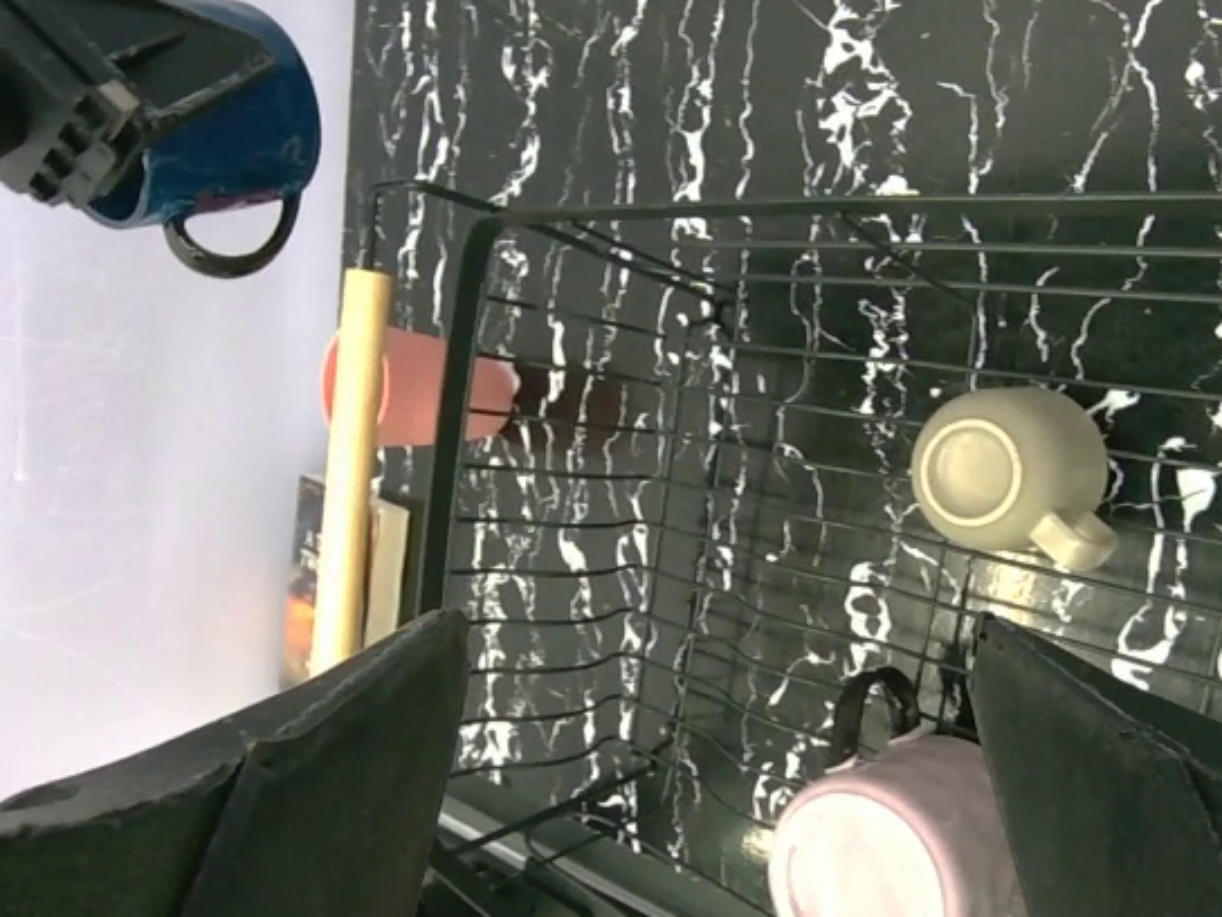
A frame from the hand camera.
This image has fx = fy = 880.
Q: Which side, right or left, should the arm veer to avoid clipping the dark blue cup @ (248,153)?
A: Right
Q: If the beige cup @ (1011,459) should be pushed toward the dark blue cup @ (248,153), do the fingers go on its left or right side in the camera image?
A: Right
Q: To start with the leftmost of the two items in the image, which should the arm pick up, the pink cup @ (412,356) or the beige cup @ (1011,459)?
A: The pink cup
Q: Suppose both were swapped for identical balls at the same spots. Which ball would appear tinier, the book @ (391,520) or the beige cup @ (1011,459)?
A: The book
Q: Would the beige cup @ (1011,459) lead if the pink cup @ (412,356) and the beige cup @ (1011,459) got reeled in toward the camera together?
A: Yes
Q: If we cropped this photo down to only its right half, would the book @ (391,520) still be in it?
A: No
